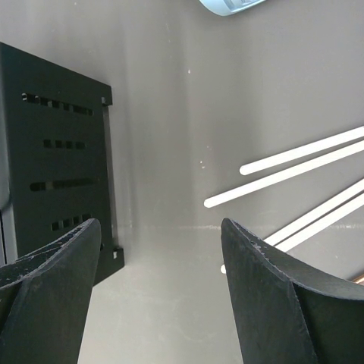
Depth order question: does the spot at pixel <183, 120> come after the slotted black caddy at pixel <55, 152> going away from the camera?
Yep.
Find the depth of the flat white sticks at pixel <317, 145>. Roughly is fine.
The camera is 242mm from the flat white sticks at pixel <317, 145>.
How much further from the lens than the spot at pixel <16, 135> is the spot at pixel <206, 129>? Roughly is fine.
81mm more distance.
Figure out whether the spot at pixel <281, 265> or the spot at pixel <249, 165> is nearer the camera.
The spot at pixel <281, 265> is the nearer one.
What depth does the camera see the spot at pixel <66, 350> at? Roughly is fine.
I'd estimate 95mm.
